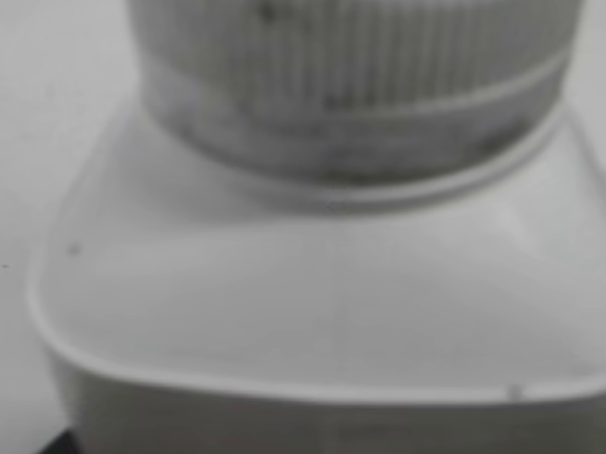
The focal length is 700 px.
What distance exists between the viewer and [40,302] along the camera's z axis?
0.17 meters

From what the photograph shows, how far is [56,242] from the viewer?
0.631ft

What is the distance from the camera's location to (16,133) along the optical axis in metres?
0.23

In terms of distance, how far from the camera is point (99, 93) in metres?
0.25

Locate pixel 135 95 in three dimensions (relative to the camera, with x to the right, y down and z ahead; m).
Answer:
(-0.062, -0.049, 0.260)

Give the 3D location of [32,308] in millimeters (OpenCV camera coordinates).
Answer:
(-65, 20, 173)

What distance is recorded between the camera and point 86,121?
240 mm

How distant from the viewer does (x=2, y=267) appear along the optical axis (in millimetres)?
188

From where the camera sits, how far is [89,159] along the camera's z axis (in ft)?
0.74

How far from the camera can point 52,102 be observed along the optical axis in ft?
0.81

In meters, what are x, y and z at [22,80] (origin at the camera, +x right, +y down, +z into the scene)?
(-0.102, -0.053, 0.258)

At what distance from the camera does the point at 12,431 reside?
15.2 centimetres
